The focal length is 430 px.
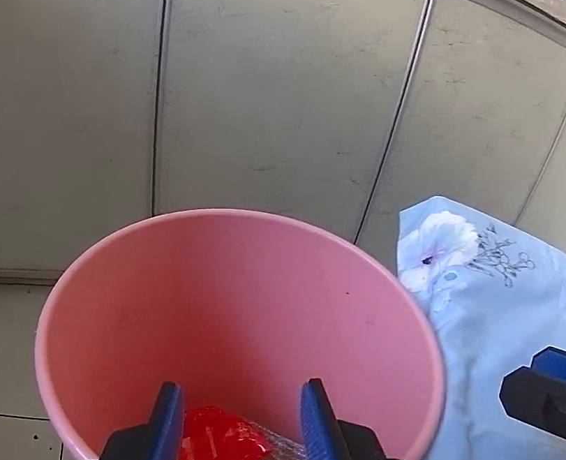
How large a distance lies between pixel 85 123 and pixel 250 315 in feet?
1.54

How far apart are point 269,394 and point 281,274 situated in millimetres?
131

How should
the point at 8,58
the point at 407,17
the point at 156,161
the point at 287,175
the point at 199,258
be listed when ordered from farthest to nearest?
1. the point at 287,175
2. the point at 156,161
3. the point at 407,17
4. the point at 8,58
5. the point at 199,258

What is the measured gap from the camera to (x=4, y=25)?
1.625 feet

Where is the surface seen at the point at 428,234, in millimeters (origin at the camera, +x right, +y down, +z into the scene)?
(130, 2, 371)

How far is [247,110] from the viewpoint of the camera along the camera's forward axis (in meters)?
0.67

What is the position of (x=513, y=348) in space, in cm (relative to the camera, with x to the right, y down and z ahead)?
(16.5, 7.8, 26.7)

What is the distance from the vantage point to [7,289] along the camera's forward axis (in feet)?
2.52

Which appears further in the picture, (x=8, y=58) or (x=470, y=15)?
(x=470, y=15)

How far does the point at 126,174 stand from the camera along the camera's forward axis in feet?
2.27

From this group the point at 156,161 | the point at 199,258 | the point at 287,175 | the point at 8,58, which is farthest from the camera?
the point at 287,175

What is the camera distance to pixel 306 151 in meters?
0.73

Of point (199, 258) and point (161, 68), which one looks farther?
point (161, 68)

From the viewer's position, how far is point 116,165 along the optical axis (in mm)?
679

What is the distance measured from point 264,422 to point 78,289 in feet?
0.82

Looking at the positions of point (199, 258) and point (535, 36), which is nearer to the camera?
point (199, 258)

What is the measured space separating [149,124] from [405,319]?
53.4 centimetres

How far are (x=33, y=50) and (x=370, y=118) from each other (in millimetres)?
551

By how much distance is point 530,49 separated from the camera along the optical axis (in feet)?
2.17

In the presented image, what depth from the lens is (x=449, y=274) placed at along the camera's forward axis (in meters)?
0.31

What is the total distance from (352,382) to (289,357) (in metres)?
0.07

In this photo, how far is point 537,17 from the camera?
24.51 inches

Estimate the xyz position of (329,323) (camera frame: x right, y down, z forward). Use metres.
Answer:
(0.035, 0.070, 0.321)
